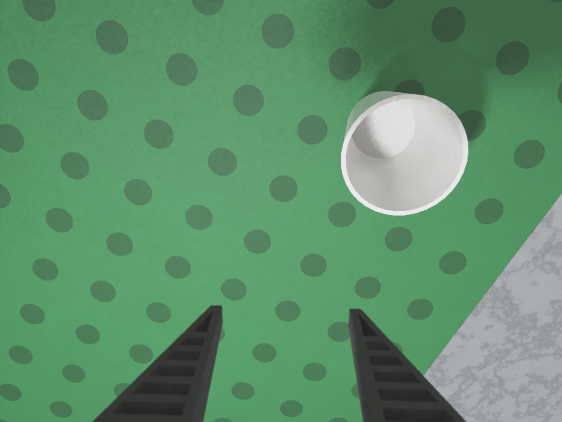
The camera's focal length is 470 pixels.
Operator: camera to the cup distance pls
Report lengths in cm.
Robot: 37.8
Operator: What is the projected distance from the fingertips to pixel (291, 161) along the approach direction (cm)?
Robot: 23.6
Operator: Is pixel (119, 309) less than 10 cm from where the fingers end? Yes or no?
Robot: No.
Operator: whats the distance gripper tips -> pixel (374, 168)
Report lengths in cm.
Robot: 22.2
